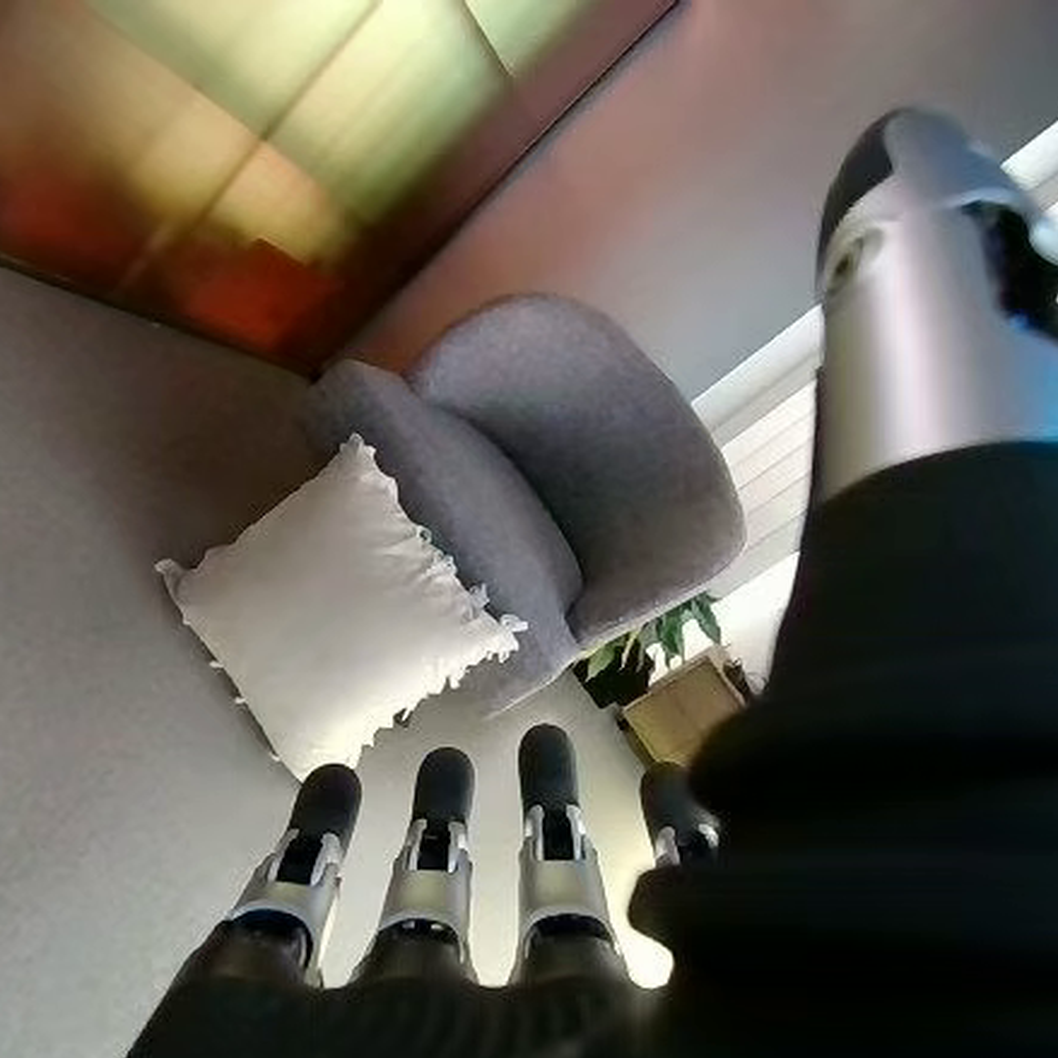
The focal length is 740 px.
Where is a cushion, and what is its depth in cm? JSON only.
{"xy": [331, 613], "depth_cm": 109.8}
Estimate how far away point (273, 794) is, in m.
1.109
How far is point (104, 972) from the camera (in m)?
0.785
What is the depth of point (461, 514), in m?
1.245
